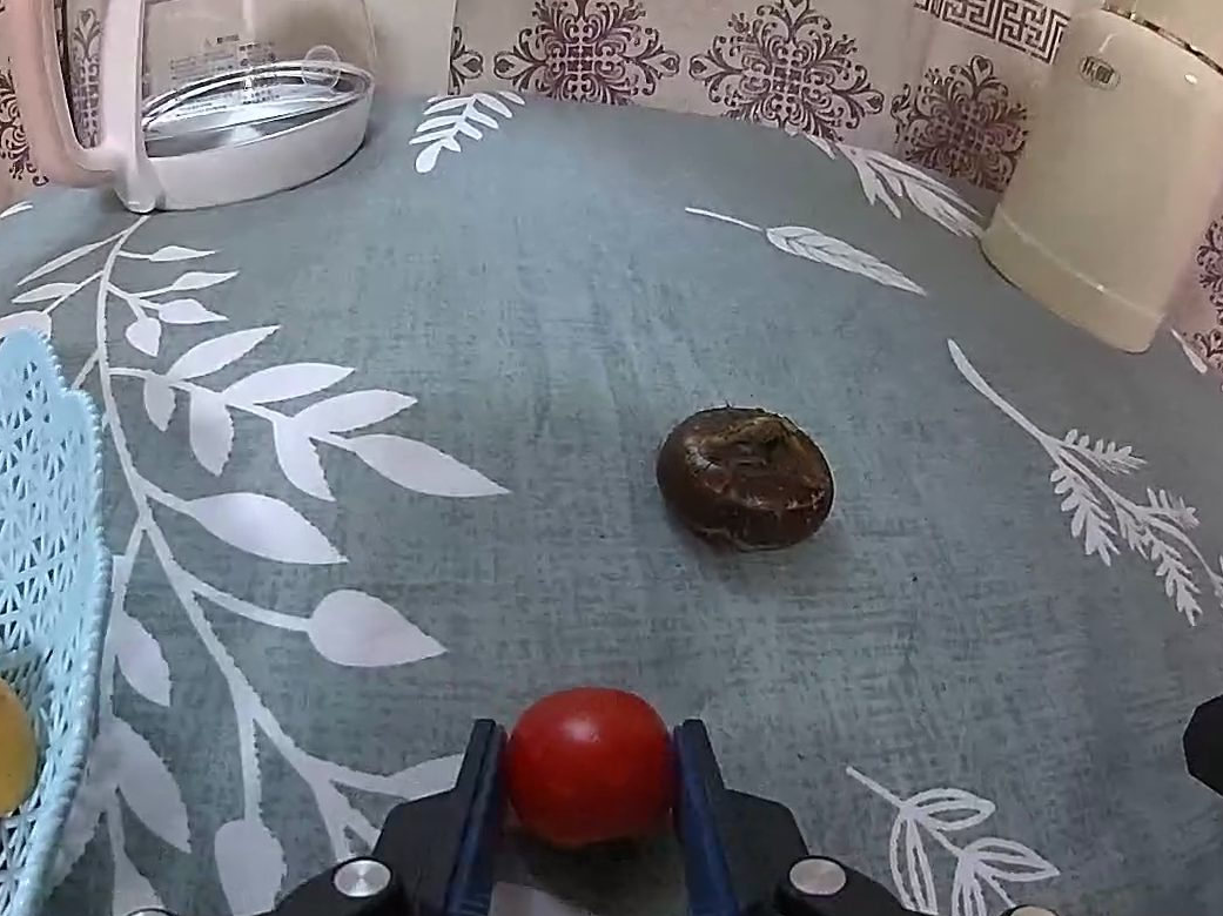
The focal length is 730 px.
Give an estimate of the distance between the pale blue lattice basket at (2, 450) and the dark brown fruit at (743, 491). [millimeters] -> 173 mm
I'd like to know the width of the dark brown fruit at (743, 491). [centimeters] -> 4.3 cm
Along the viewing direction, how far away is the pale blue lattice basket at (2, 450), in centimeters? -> 12.4 cm
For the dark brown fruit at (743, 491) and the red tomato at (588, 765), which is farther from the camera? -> The dark brown fruit
